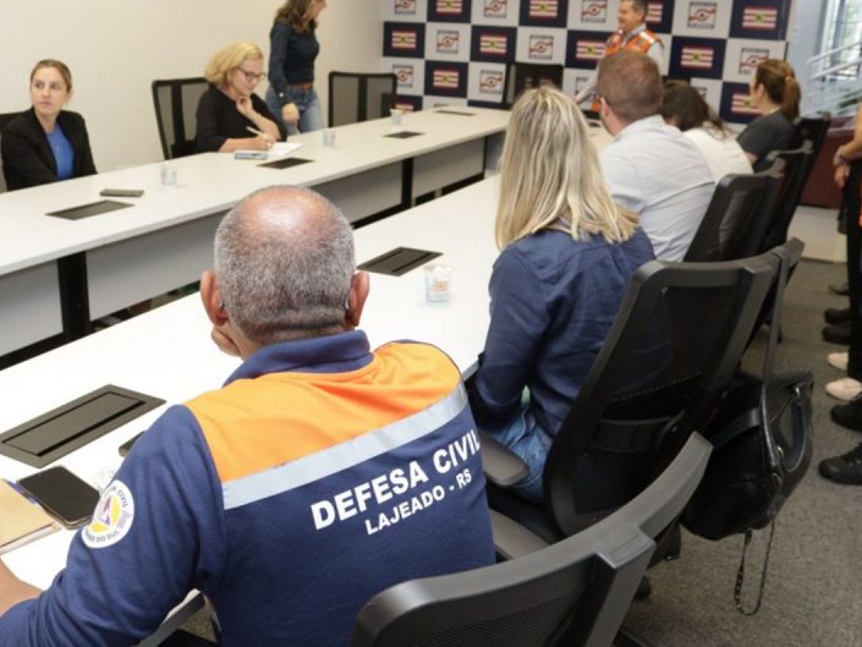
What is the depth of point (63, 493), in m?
1.329
